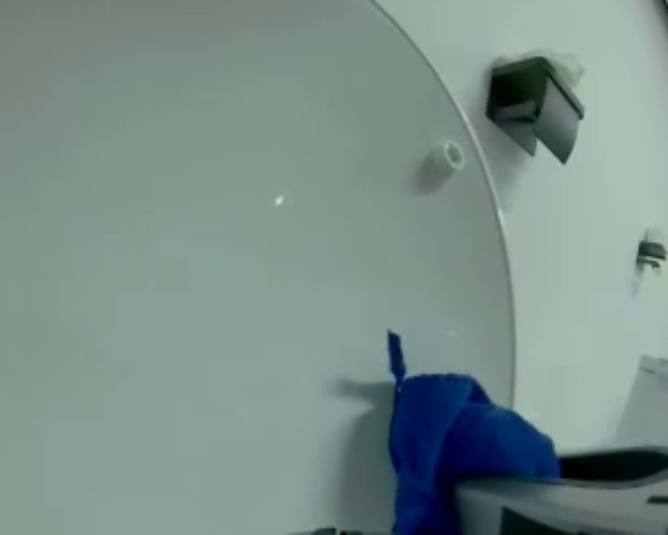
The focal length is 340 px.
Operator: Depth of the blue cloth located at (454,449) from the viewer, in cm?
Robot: 12.2 cm
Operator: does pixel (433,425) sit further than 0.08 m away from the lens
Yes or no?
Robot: Yes
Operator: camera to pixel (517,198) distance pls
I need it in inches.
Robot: 26.1 in
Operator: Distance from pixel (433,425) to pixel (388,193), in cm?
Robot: 11.1 cm
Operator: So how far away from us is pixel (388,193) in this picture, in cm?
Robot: 17.2 cm
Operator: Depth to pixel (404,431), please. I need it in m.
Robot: 0.133 m
